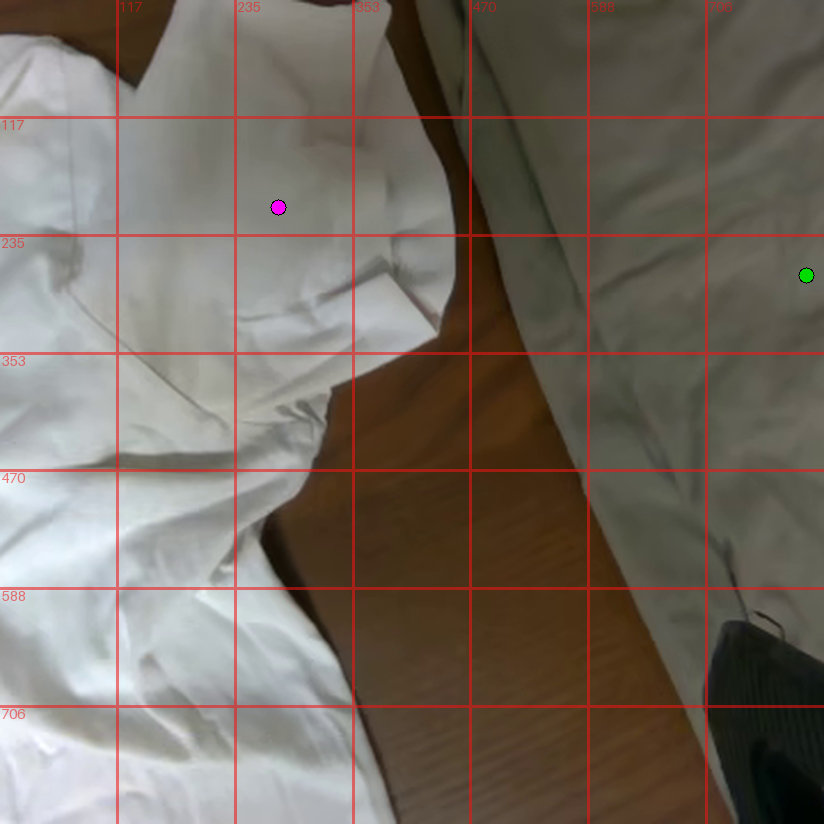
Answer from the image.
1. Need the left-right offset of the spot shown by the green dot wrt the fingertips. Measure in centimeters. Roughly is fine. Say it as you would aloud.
Right eighteen centimetres
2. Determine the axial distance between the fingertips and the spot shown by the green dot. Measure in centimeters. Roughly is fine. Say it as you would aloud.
Twenty-one centimetres
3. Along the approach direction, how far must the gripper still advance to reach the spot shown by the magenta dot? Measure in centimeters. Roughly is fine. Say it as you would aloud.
Twenty-three centimetres
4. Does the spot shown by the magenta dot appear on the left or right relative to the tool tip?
Left
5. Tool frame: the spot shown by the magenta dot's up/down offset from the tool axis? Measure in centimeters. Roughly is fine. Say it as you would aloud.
Up two centimetres
